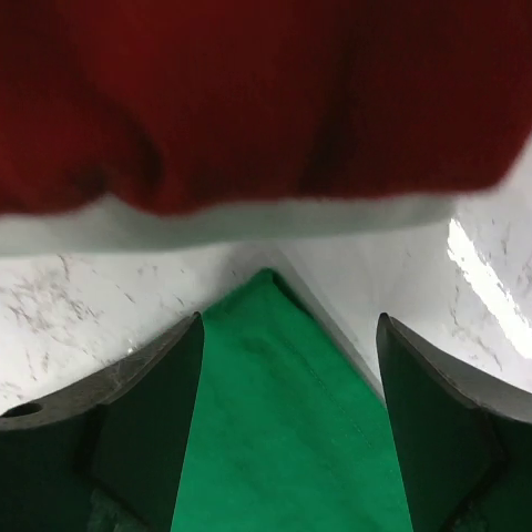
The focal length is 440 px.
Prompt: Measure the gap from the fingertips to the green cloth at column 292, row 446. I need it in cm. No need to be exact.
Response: 6 cm

